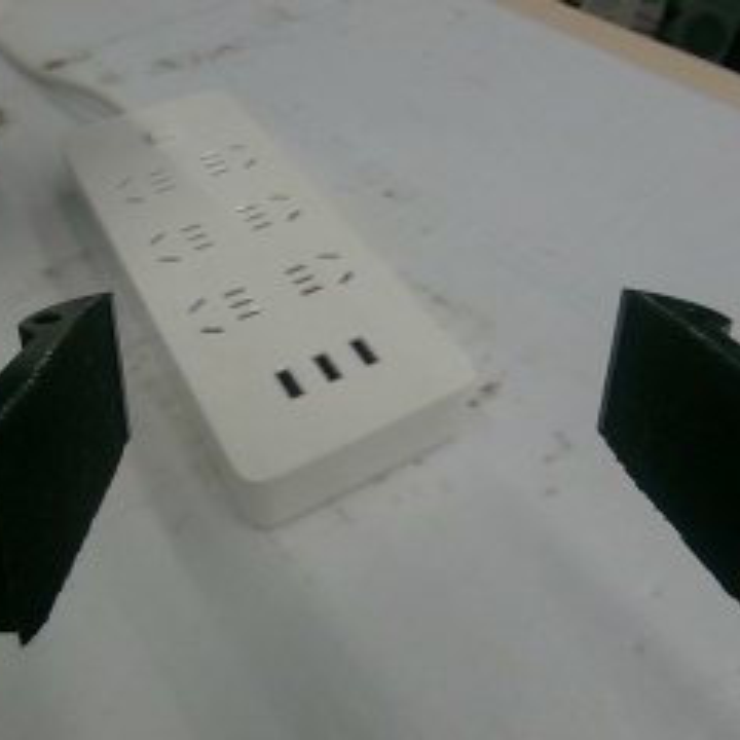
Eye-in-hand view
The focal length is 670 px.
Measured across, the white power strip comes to 84 millimeters.
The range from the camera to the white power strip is 221 millimeters.
